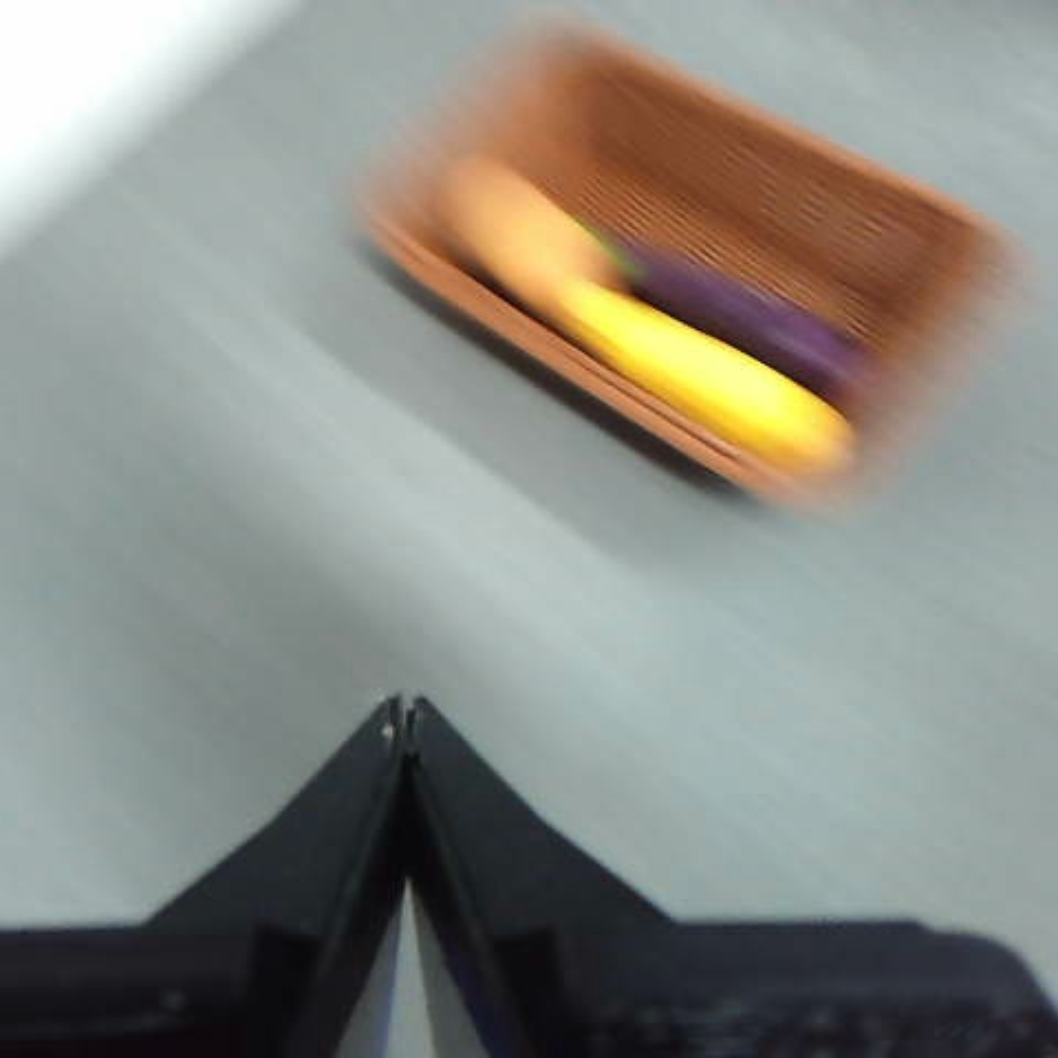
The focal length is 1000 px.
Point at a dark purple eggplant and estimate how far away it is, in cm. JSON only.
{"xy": [699, 296], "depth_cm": 53.2}
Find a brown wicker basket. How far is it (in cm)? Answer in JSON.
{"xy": [635, 144], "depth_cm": 62.2}
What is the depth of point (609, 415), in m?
0.56
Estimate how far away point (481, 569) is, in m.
0.53
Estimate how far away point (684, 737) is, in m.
0.47
